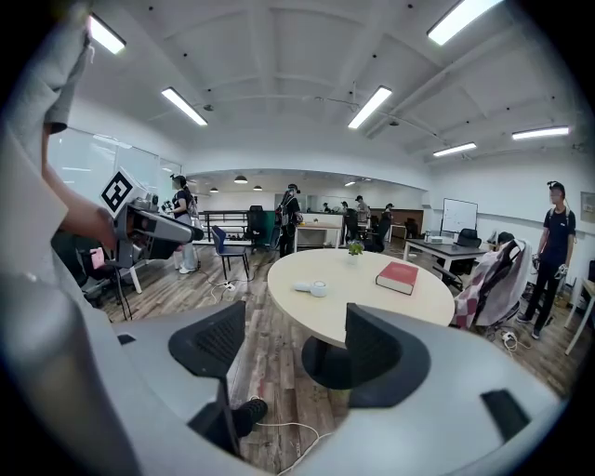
I need to know: is the spot at (x=209, y=172) nearer the camera than the spot at (x=301, y=110) is?
Answer:
Nope.
Is the spot at (x=275, y=144) further back in the scene than the spot at (x=278, y=284)?
Answer:
Yep.
Which is farther out, the spot at (x=376, y=204) or the spot at (x=410, y=152)?
Answer:
The spot at (x=376, y=204) is more distant.
Distance of the spot at (x=273, y=110) from the lens?
Answer:
The depth is 291 cm.
What is the Euclidean distance between the spot at (x=376, y=204) and the spot at (x=410, y=152)?
Answer:
It's about 265 cm.
